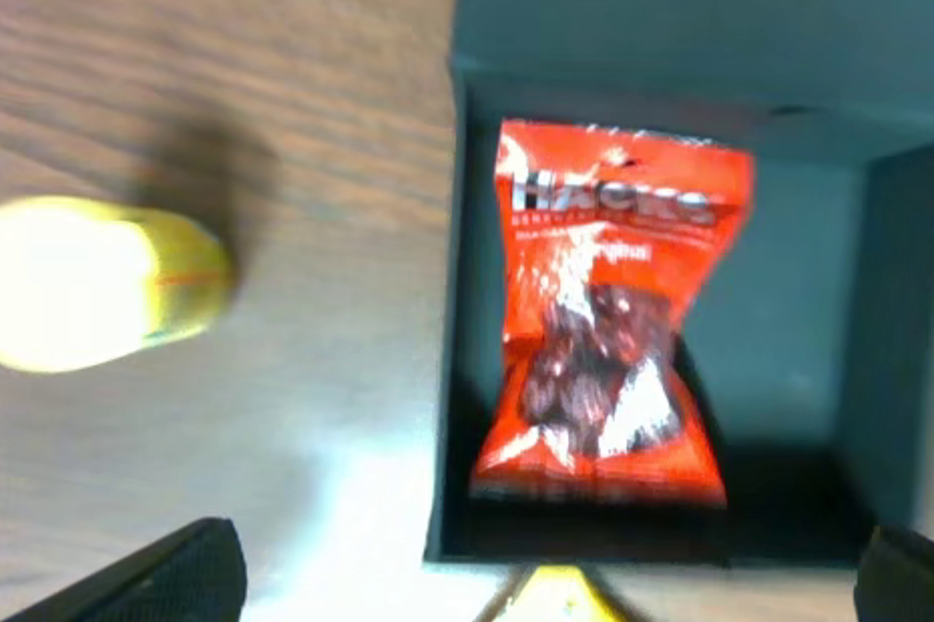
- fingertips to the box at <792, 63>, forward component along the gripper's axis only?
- The box at <792, 63>: 18.4 centimeters.
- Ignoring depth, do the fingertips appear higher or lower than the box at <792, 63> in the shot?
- In the shot, the fingertips appear lower than the box at <792, 63>.
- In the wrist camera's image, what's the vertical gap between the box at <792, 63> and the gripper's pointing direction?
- Roughly 5.4 centimeters up.
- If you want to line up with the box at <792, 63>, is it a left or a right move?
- Should be right.
